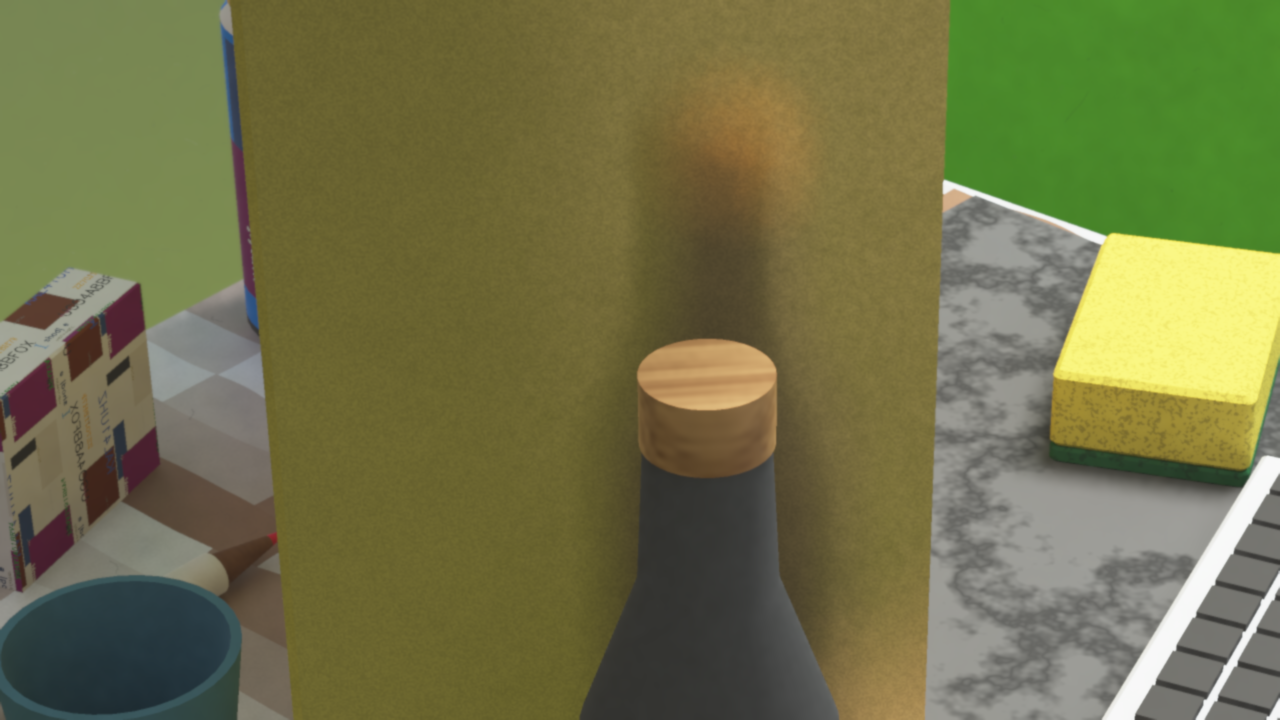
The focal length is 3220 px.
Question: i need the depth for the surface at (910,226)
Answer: 737mm

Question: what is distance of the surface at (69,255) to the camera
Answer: 2536mm

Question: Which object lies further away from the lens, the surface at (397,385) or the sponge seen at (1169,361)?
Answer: The sponge seen at (1169,361)

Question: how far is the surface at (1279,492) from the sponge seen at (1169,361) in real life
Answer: 63mm

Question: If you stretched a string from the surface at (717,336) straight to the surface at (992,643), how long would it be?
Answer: 275mm

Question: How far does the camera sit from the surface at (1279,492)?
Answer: 1038mm

